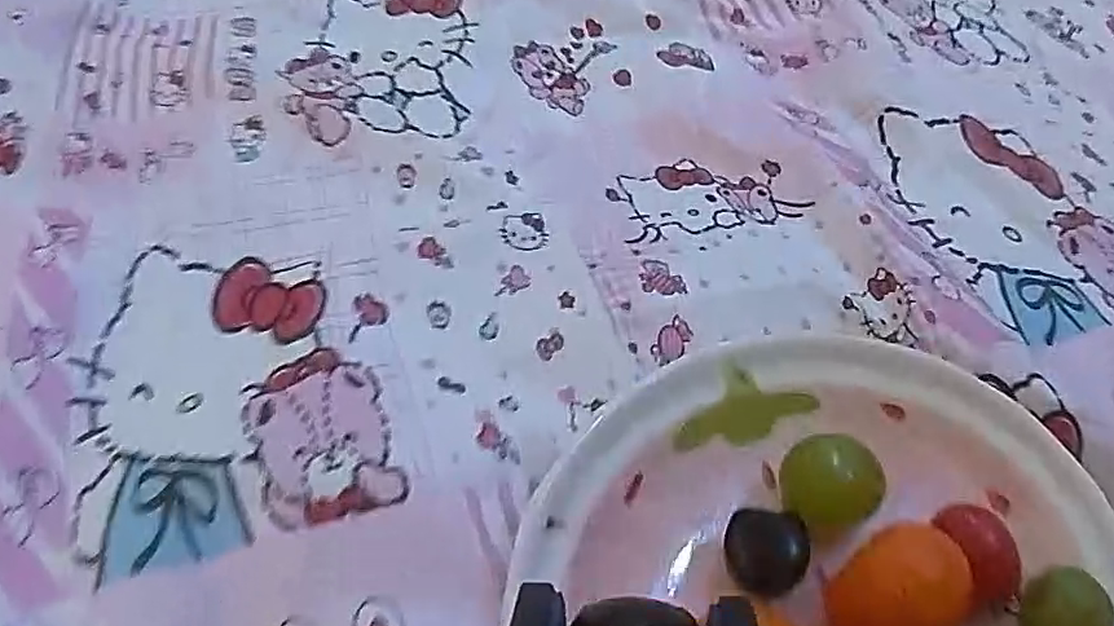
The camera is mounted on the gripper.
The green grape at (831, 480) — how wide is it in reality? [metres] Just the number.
0.032
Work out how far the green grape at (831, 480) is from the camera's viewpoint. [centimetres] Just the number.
22.8
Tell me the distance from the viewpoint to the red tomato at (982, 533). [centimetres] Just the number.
22.2
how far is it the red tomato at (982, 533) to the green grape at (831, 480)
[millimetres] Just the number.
50
